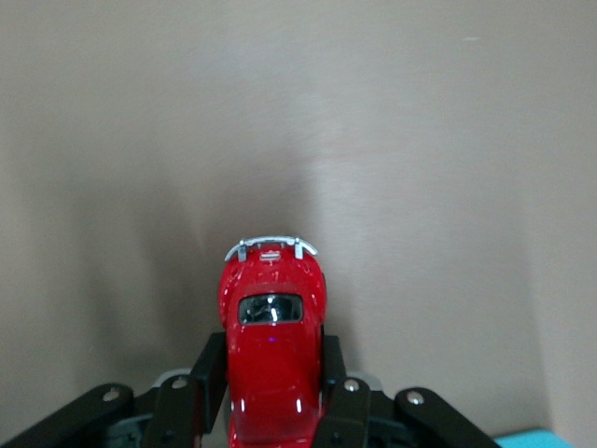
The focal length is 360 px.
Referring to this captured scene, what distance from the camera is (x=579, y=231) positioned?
185 millimetres

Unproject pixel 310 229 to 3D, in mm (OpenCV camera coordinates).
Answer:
(4, 2, 170)

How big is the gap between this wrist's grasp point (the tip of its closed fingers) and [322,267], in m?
0.046

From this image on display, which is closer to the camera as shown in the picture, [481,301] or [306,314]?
[306,314]

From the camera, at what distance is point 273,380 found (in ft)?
0.422

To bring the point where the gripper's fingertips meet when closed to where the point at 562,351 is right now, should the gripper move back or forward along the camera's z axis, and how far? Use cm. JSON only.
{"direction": "forward", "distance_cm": 2.6}

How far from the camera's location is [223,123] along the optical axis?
162 mm

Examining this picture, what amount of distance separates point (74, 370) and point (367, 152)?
17.0cm

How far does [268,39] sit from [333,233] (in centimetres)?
9.3

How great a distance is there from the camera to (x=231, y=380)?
132 millimetres

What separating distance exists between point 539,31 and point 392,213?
0.113 meters

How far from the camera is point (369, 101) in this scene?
0.550 ft

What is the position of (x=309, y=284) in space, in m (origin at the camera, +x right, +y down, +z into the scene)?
(0.003, 0.024, 0.145)

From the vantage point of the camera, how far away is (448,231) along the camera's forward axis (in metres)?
0.178

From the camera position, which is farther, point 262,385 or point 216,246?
point 216,246

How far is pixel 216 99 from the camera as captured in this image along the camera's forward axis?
6.34 inches

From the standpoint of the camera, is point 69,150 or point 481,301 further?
point 481,301

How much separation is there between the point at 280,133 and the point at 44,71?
10.4 centimetres

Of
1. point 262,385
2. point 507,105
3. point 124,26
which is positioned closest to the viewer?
point 262,385

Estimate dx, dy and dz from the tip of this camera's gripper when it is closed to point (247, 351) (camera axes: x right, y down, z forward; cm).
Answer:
(-0.8, -1.4, -3.4)

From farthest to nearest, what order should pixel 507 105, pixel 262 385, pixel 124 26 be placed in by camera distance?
pixel 507 105 → pixel 124 26 → pixel 262 385

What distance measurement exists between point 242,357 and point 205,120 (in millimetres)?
102

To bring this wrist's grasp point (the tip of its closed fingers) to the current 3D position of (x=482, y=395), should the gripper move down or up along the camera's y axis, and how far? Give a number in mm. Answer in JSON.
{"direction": "down", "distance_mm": 29}

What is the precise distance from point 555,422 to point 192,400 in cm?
19.7

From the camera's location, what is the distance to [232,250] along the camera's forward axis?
15.7 cm

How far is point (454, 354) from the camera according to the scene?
0.603 ft

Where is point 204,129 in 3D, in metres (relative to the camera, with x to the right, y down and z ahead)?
(-0.043, -0.043, 0.162)
